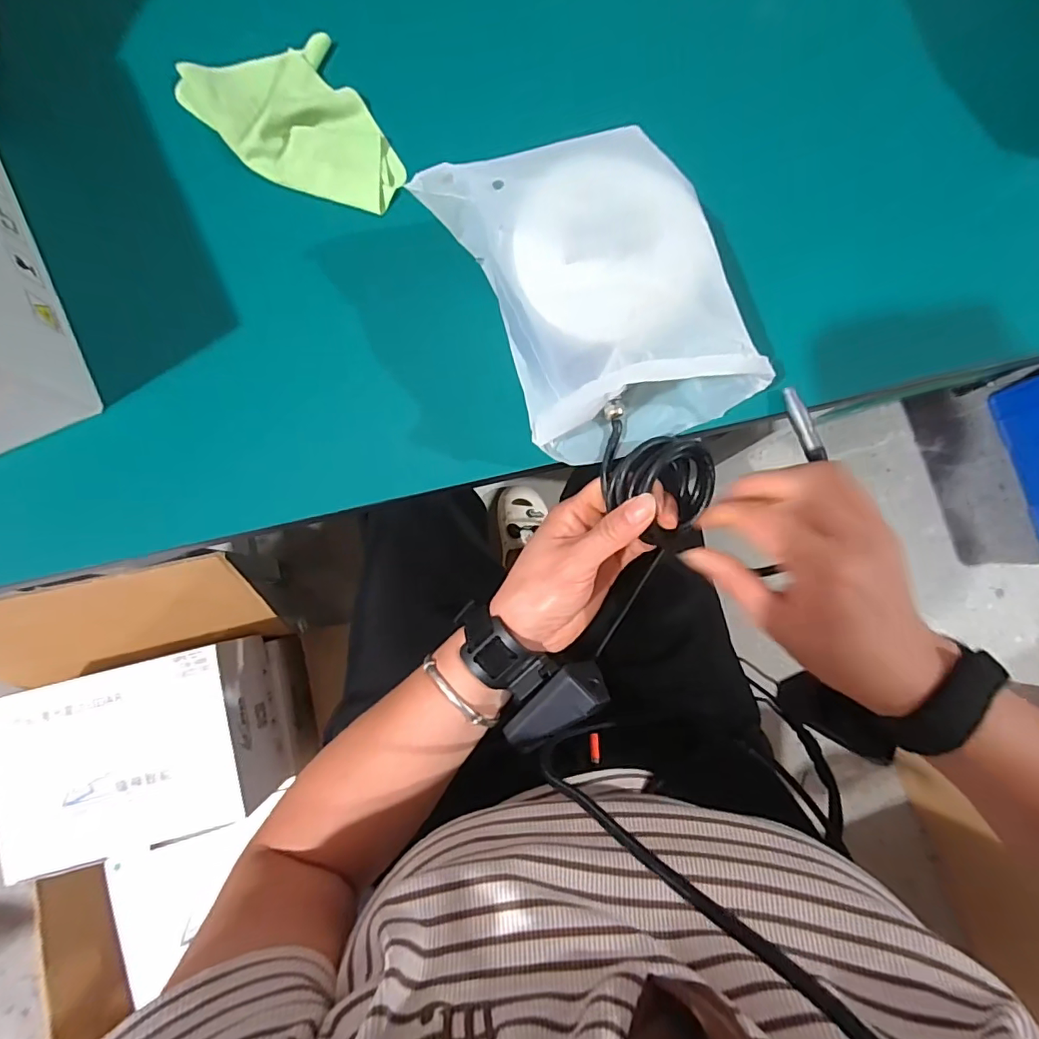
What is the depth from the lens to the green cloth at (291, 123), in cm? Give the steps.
Edge pixels: (177, 64), (405, 182)
Actual size across the line of sight ≈ 16.6 cm
Size in the image = √((405 − 177)² + (182 − 64)²) = 257 px
Focal length ≈ 520 px
Depth = focal length × actual size / size in the image = 520 × 16.6 / 257 = 33.6 cm
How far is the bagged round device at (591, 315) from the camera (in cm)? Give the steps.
Edge pixels: (532, 149), (675, 434)
Actual size across the line of sight ≈ 18.0 cm
Size in the image = √((675 − 532)² + (434 − 149)²) = 319 px
Depth = focal length × actual size / size in the image = 520 × 18.0 / 319 = 29.3 cm
